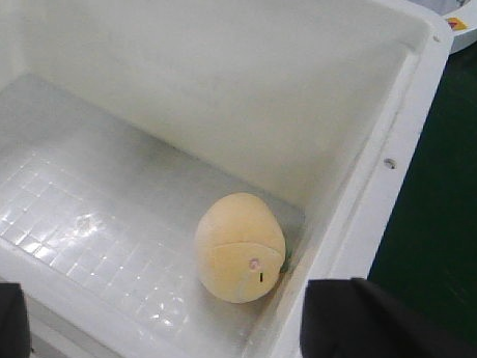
Q1. width check, the yellow-orange plush ball vs 0.12 meters: is it wider
A1. No.

Q2. What is the distance between the camera and the yellow-orange plush ball?
A2. The distance between the lens and the yellow-orange plush ball is 0.376 meters.

